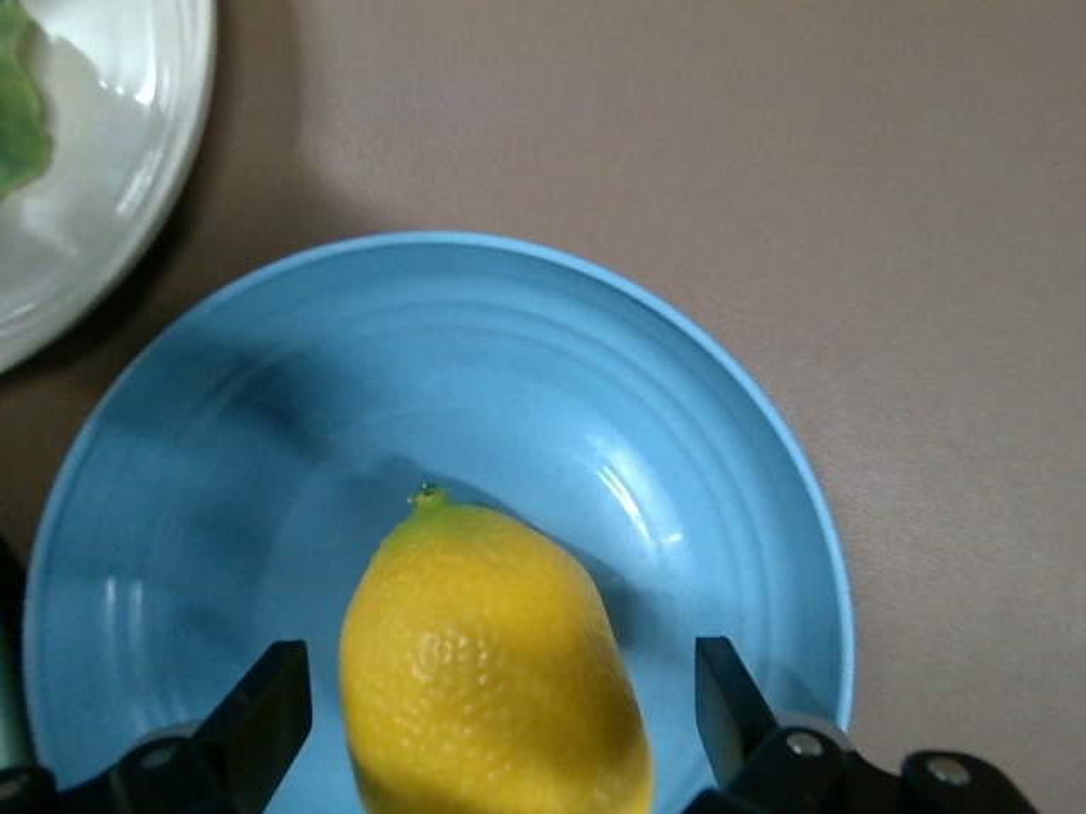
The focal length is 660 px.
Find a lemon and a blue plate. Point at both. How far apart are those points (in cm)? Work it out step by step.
Lemon: at (494, 670), depth ≈ 11.5 cm
Blue plate: at (511, 340), depth ≈ 16.0 cm
Difference in the image plane ≈ 6.3 cm
Depth difference = 16.0 - 11.5 = 4.5 cm
Total distance = √(difference in the image plane² + depth difference²) = √(6.3² + 4.5²) = 7.7 cm
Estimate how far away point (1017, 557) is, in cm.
17.2
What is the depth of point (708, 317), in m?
0.17
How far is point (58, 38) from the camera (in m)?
0.17
